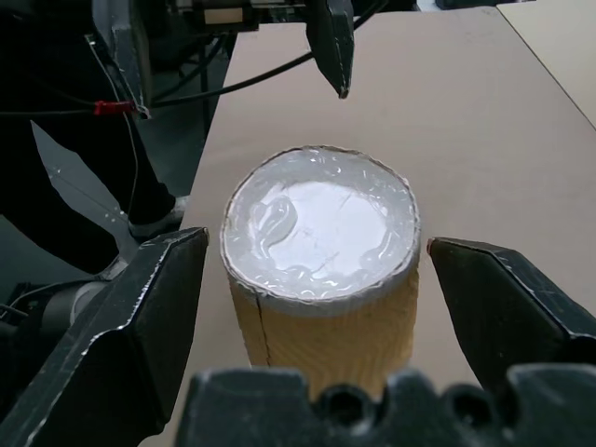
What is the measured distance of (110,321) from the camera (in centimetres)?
5.8

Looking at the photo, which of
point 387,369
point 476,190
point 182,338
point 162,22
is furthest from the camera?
point 476,190

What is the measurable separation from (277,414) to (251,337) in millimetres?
52

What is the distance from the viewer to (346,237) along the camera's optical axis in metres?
0.094

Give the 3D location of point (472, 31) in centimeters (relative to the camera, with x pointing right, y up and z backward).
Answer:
(24.9, 26.7, -50.9)

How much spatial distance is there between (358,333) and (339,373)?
1.4 centimetres

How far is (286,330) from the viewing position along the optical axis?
0.087m

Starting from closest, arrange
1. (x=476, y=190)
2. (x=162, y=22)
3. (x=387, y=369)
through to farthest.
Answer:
(x=387, y=369) < (x=162, y=22) < (x=476, y=190)

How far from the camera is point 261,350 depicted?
0.099m

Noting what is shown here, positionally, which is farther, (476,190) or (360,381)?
(476,190)

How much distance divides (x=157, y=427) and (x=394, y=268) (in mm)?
57

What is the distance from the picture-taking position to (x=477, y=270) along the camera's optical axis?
0.262 ft

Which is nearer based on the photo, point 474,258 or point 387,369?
point 474,258

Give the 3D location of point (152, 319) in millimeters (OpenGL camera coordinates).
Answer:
(-25, -17, -63)

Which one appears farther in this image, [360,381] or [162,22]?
[162,22]

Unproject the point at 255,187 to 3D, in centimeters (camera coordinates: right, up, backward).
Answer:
(-1.1, 1.0, -10.6)

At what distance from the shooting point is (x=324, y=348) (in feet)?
0.289

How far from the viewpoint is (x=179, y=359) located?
0.248 ft

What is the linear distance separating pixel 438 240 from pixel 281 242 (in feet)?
0.142

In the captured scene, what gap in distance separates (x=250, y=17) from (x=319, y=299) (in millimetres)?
153

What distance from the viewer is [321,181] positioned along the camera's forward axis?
0.352 feet

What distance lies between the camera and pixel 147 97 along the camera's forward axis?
128mm

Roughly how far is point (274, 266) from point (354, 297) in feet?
0.068
